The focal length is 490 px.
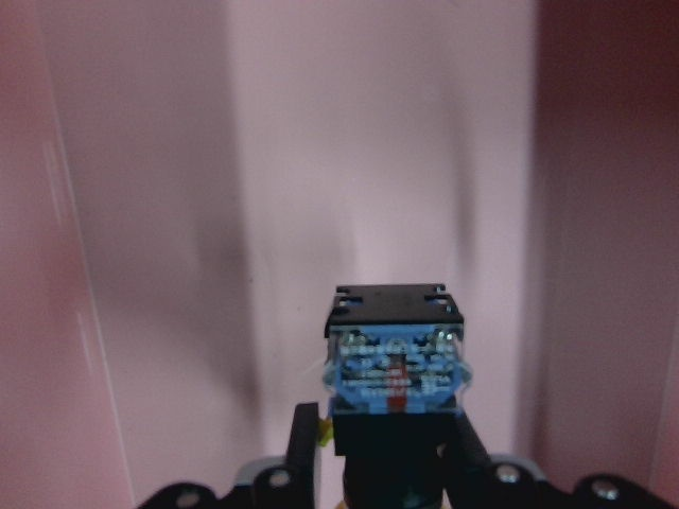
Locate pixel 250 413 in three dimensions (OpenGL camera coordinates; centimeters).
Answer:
(-3.6, -6.3, -19.8)

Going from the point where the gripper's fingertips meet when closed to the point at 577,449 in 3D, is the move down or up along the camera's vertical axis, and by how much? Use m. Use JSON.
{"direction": "down", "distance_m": 0.023}

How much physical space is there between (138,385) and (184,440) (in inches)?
1.17

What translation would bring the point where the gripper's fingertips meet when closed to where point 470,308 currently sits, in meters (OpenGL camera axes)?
(0.038, 0.038, -0.029)

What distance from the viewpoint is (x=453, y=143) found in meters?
0.173

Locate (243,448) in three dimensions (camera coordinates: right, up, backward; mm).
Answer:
(-40, -79, -202)

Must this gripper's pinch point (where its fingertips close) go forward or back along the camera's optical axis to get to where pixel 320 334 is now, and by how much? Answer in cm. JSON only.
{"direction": "forward", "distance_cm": 3.1}

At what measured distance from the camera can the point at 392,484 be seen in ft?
0.426

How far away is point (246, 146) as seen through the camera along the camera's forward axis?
17.2 centimetres

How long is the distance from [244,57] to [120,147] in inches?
2.08

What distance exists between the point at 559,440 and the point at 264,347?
129 millimetres

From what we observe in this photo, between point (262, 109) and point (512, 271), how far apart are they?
10.9cm

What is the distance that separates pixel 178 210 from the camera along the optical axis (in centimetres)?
17.6

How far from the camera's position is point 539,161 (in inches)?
6.89

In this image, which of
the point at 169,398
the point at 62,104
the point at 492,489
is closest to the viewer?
the point at 492,489

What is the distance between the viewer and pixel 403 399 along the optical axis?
12.3cm

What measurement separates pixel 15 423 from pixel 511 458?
13.7 centimetres

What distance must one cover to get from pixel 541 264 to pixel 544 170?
0.116 ft

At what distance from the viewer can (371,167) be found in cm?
17.5

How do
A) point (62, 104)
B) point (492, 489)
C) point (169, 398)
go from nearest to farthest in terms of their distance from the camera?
point (492, 489)
point (62, 104)
point (169, 398)

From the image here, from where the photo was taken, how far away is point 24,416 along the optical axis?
14.4cm

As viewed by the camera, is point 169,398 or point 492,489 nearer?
point 492,489

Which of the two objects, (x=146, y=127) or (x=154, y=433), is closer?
(x=146, y=127)

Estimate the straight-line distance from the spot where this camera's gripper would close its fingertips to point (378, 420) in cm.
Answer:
4.0

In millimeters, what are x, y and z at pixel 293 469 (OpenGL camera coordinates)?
(-11, -50, -115)

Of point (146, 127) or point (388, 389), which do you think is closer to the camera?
point (388, 389)

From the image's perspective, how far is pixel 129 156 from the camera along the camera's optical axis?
0.170 meters
